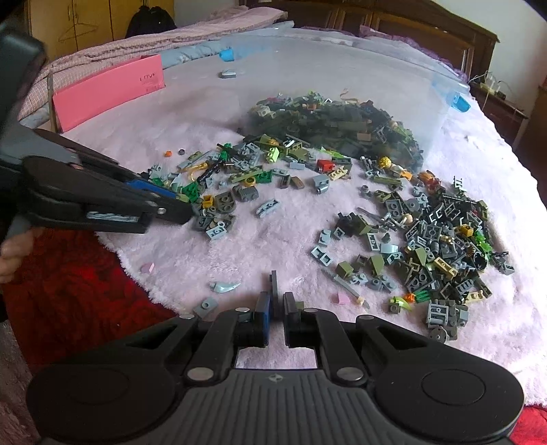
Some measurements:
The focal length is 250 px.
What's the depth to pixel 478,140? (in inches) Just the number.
16.3
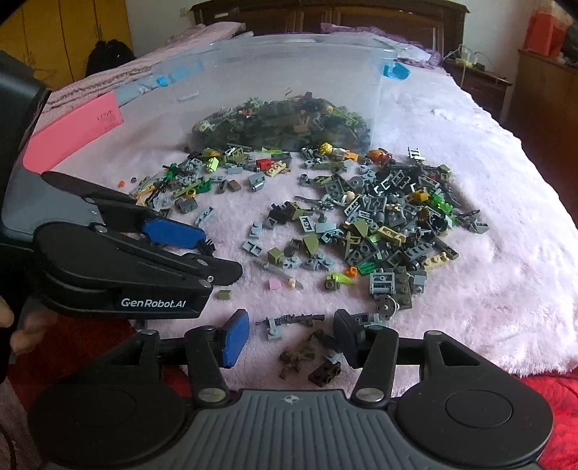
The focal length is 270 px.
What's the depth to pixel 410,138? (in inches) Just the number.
13.2
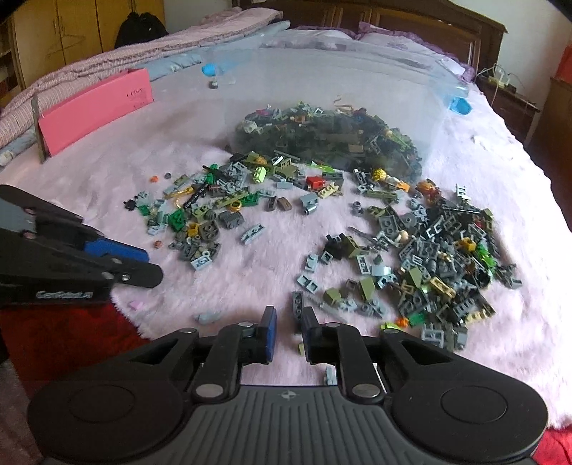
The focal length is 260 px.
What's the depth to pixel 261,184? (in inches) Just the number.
10.4
